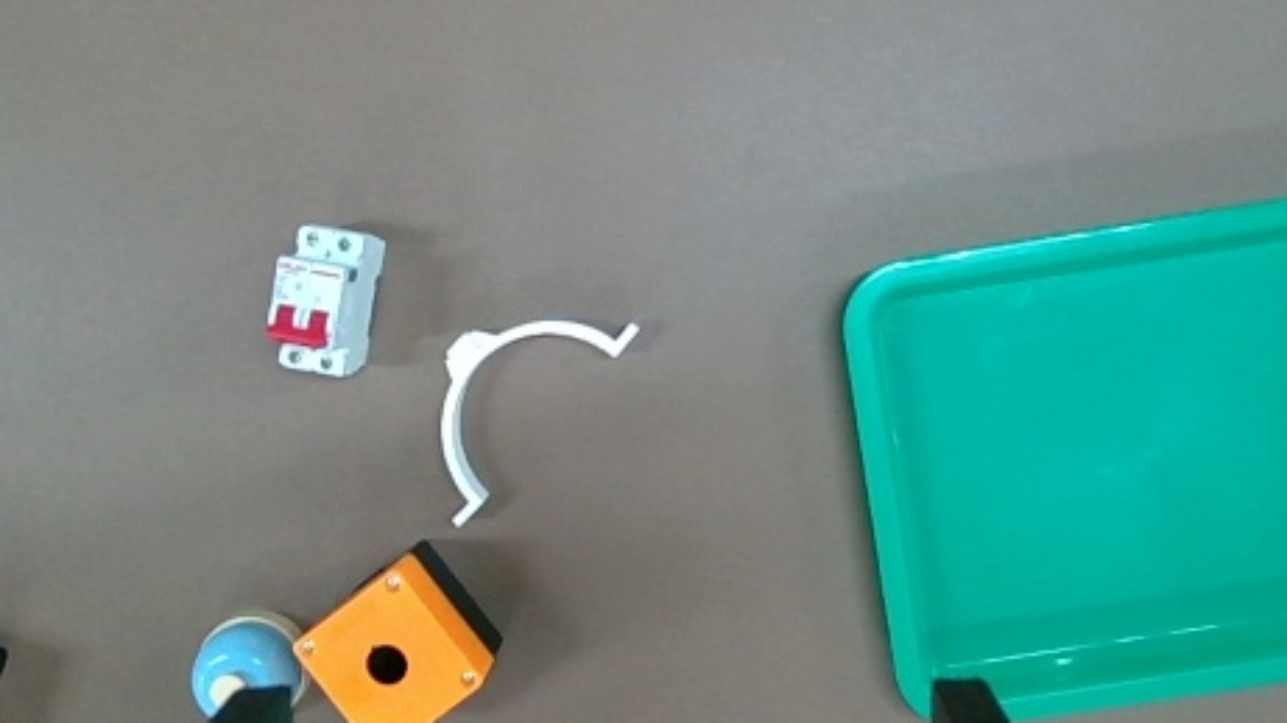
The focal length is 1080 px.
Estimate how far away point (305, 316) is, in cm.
55.9
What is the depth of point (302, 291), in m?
0.560
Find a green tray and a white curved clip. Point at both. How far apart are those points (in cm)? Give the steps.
Green tray: pixel (1171, 450), depth ≈ 61.5 cm
White curved clip: pixel (470, 347), depth ≈ 61.0 cm
Difference in the image plane ≈ 40.3 cm
Depth difference = 61.5 − 61.0 = 0.5 cm
Straight-line distance = √(difference in the image plane² + depth difference²) = √(40.3² + 0.5²) = 40.3 cm
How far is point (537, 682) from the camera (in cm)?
63.3
